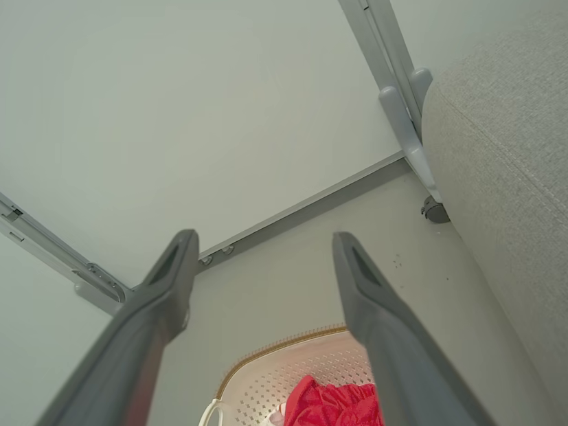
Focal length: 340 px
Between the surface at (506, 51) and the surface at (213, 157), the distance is 592 millimeters.
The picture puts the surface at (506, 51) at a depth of 372 millimeters.
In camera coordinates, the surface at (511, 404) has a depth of 447 millimeters.
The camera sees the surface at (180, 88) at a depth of 701 millimeters.
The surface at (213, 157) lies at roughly 800 millimeters from the camera.
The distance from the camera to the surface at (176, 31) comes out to 637 millimeters.
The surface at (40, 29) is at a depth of 612 millimeters.
